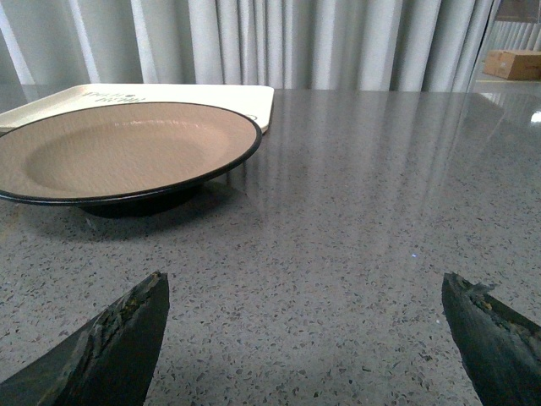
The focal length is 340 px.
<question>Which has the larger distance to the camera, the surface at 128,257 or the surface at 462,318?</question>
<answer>The surface at 128,257.</answer>
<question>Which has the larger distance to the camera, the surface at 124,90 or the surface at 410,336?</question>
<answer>The surface at 124,90.</answer>
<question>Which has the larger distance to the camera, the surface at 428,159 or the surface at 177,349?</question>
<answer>The surface at 428,159.</answer>
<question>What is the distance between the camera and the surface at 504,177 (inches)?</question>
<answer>Approx. 13.5 inches.</answer>
